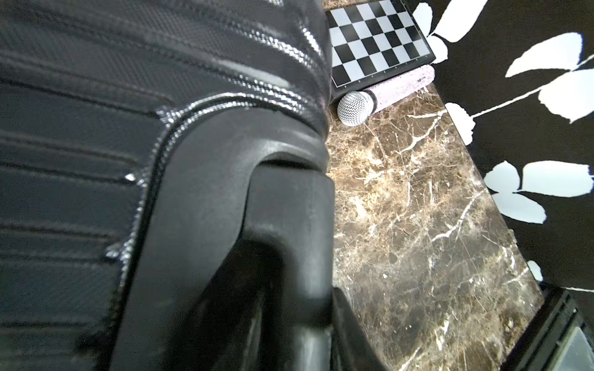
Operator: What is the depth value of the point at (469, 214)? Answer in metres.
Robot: 0.406m
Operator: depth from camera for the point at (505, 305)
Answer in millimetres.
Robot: 385mm
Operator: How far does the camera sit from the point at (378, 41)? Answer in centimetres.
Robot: 38.0cm
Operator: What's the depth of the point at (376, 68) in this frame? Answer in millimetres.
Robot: 363mm
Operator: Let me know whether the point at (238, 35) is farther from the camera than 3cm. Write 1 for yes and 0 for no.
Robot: 1
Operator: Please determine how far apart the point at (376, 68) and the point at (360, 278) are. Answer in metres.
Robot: 0.326m
